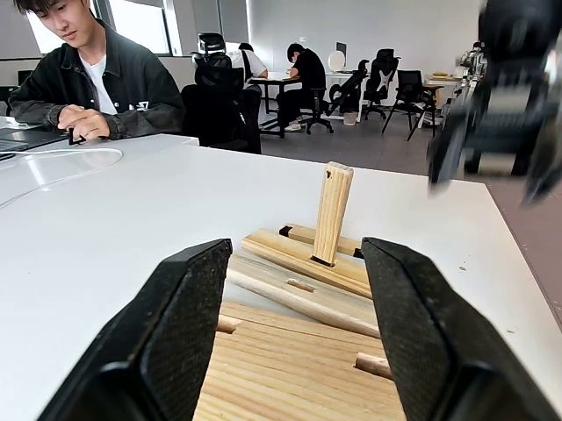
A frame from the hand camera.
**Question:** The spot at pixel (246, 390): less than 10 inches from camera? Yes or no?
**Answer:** Yes.

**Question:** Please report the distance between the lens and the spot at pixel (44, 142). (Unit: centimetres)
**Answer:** About 80.5 centimetres.

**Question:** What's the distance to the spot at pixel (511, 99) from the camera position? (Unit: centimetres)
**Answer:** About 16.6 centimetres.

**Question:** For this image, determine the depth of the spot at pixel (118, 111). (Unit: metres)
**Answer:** About 0.896 metres.

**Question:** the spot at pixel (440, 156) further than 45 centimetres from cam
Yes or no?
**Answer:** No.

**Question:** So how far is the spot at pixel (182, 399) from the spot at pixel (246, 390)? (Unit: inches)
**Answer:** About 5.7 inches.

